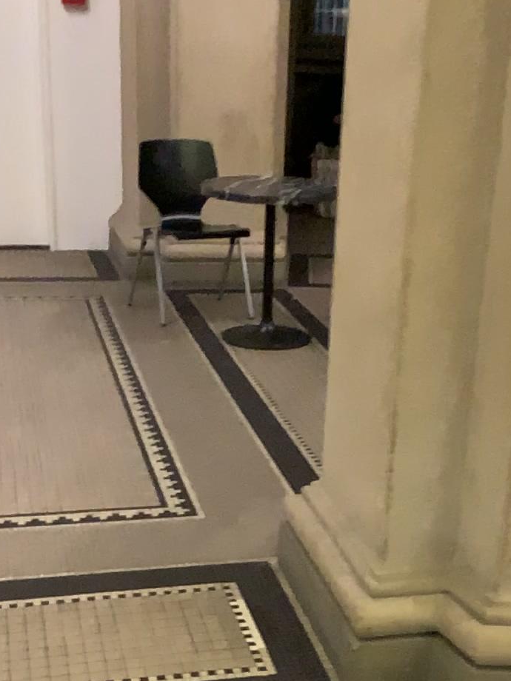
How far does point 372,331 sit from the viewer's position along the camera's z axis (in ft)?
8.60

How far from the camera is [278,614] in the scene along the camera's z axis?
118 inches

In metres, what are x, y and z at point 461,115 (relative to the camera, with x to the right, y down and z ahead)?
(0.43, -0.46, 2.49)

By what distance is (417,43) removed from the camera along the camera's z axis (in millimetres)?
2492

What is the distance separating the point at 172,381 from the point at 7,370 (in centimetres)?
71

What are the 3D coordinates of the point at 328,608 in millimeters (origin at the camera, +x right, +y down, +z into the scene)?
(180, 663, 2870)

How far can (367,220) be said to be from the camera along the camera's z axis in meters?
2.60

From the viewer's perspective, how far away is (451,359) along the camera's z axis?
8.51 ft

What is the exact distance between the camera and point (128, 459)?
4.01 metres

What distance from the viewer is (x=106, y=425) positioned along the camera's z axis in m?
4.34

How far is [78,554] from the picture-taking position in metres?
3.29

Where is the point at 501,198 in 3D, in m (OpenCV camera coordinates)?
(0.50, -0.29, 2.46)

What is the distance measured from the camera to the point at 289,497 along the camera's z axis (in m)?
3.39
